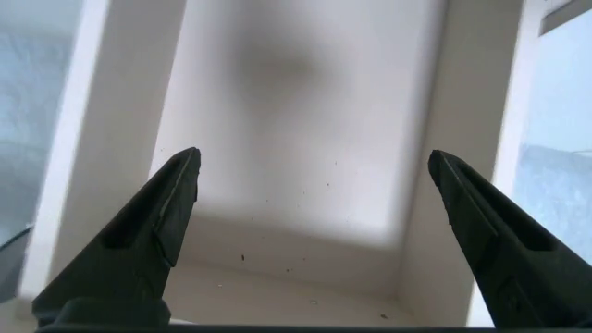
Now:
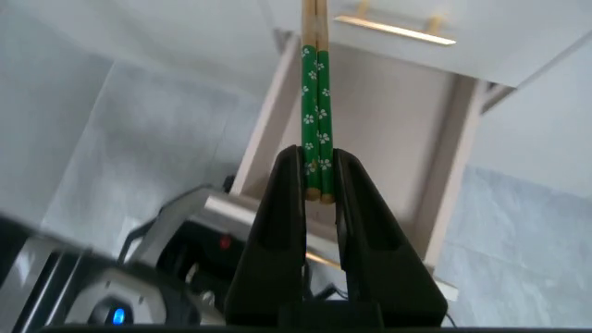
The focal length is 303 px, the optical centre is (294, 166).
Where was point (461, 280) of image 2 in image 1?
hidden
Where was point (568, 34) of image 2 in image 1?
out of view
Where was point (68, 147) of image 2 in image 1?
out of view
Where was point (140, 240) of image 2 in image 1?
out of view
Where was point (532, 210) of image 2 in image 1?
hidden
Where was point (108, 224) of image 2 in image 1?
out of view
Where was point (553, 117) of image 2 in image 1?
out of view
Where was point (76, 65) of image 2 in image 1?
out of view
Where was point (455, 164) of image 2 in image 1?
[497, 164]
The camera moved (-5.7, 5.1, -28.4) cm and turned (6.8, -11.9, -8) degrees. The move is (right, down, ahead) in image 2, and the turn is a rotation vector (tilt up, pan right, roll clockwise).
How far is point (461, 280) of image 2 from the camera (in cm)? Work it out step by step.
Same point in image 1: hidden, so can't triangulate
Depth by eye ≈ 89.0 cm
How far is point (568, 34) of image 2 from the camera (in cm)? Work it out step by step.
Same point in image 1: out of view, so can't triangulate
Depth by eye ≈ 33.0 cm
